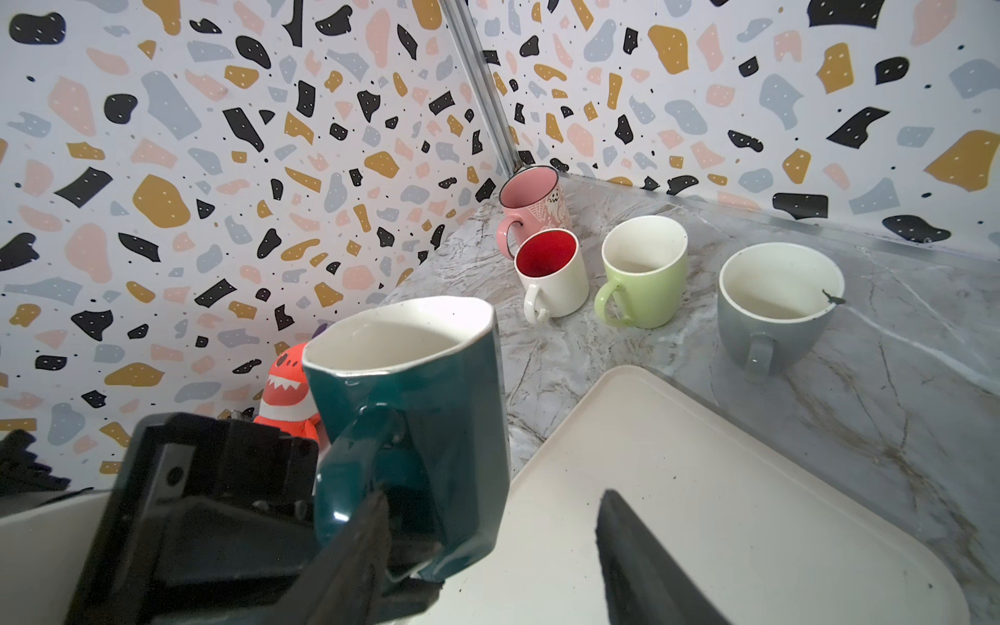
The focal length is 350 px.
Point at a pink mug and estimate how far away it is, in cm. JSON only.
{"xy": [539, 207], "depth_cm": 45.7}
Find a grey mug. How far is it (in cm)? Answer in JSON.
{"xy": [779, 287], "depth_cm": 31.7}
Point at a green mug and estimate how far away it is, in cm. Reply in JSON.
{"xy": [644, 250], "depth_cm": 39.8}
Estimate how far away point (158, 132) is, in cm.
46.6
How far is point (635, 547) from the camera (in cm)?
7.4
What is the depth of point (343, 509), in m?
0.09
